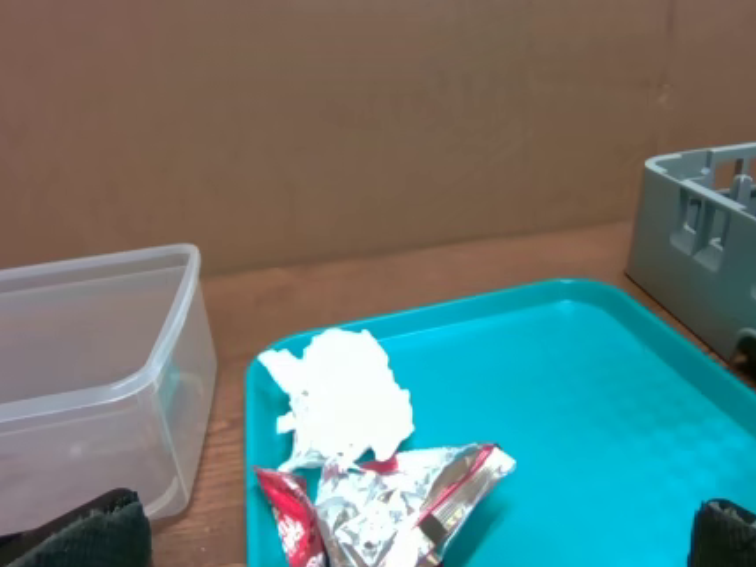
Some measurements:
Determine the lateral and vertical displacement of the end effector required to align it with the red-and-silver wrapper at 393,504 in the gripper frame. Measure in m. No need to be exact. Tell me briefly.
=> Go 0.01 m left and 0.13 m down.
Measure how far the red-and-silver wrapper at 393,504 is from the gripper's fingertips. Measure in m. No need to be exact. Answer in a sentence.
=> The separation between the fingertips and the red-and-silver wrapper at 393,504 measures 0.19 m.
